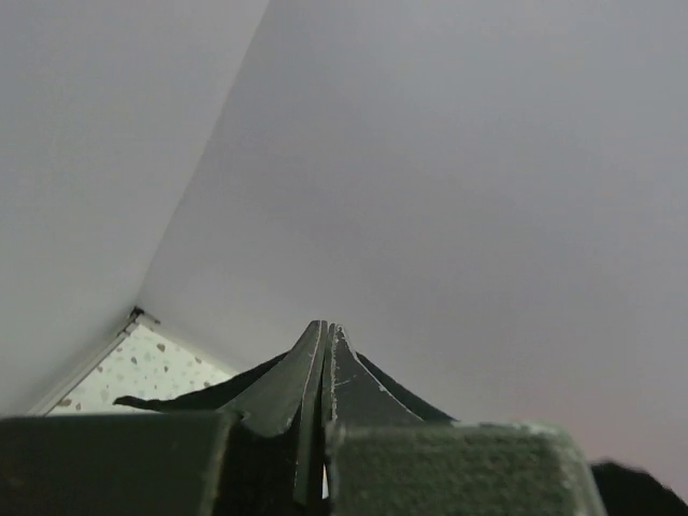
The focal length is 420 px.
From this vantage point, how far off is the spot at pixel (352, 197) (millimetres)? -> 664 millimetres
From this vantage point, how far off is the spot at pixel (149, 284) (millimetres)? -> 810 millimetres
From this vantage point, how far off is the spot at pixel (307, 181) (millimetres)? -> 664 millimetres
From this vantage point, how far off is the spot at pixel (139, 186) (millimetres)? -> 549 millimetres
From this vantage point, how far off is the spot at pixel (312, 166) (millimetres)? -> 653 millimetres
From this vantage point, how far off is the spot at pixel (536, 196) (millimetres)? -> 618 millimetres
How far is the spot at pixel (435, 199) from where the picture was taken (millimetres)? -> 644 millimetres
